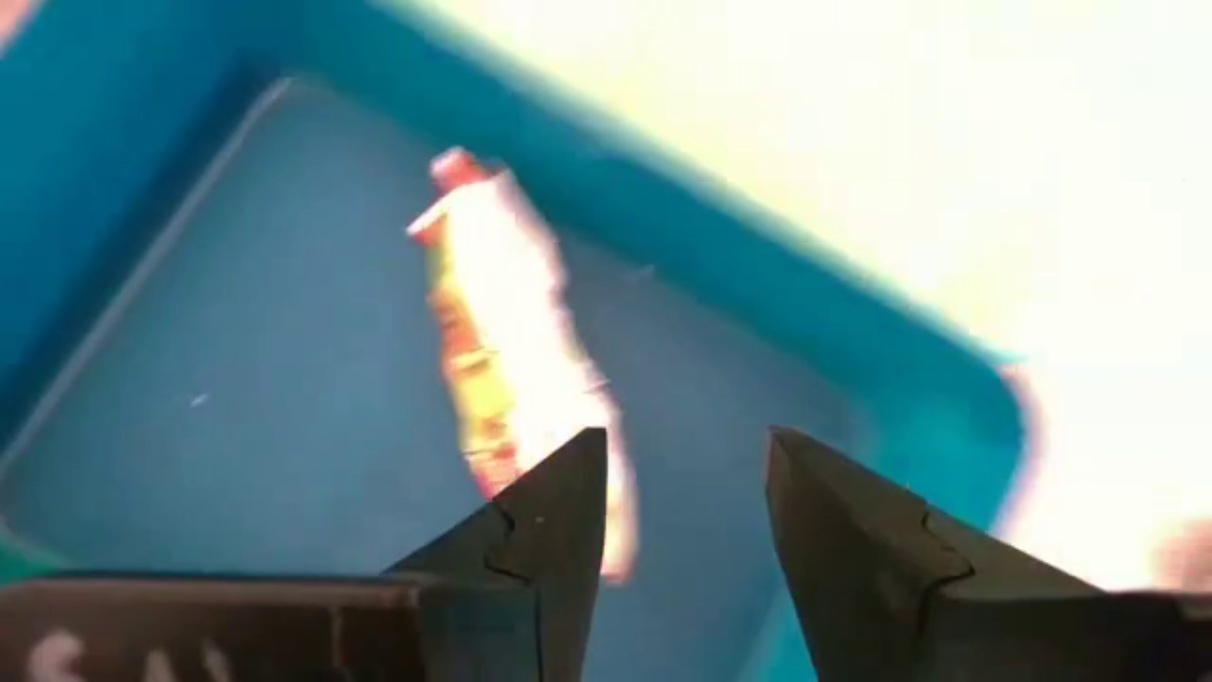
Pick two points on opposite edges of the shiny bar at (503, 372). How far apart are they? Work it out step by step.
True size ~ 4.7 cm
Opposite edges: (449, 386), (585, 352)
Size in pixels = sqrt((585 - 449)**2 + (386 - 352)**2) = 140 px
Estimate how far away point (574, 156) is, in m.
0.164
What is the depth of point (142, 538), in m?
0.184
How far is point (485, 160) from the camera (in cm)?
19.0
